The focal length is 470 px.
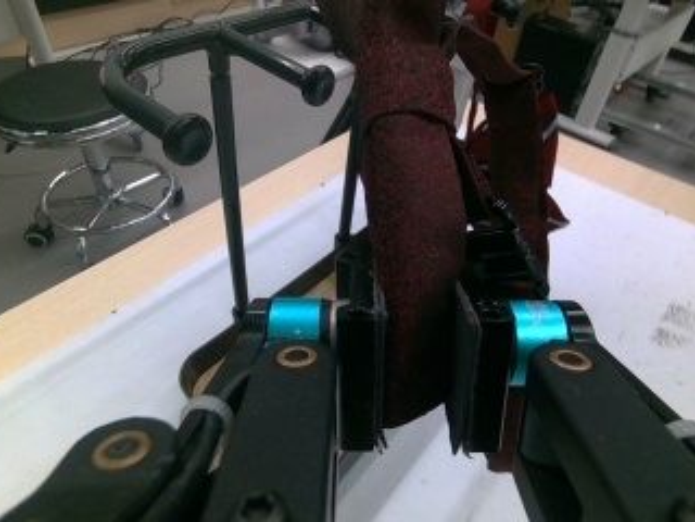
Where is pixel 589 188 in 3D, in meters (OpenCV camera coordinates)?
(0.235, -0.071, 0.450)

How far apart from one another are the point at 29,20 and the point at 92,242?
2.674ft

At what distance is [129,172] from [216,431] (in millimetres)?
1492

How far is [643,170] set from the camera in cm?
52.1

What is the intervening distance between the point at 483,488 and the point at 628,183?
1.312ft

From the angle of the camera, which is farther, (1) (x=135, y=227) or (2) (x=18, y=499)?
(1) (x=135, y=227)

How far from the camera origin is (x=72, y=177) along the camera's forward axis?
1.41 metres

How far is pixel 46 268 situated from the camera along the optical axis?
1199mm

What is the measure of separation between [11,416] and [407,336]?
0.27 meters

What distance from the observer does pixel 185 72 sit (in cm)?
203.9

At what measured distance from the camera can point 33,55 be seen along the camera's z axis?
155.3cm

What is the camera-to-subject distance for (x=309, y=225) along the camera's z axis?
0.39 meters

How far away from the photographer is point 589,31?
180.7 centimetres

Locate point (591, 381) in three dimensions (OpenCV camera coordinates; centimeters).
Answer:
(3.4, 1.7, 6.4)

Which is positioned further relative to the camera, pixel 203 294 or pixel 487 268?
pixel 203 294

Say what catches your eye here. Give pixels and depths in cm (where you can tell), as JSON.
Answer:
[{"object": "dark red necktie", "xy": [420, 218], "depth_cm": 8.5}, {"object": "black tie rack", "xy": [226, 66]}]

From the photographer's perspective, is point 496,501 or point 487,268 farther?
point 496,501

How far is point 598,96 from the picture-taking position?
180.0 centimetres
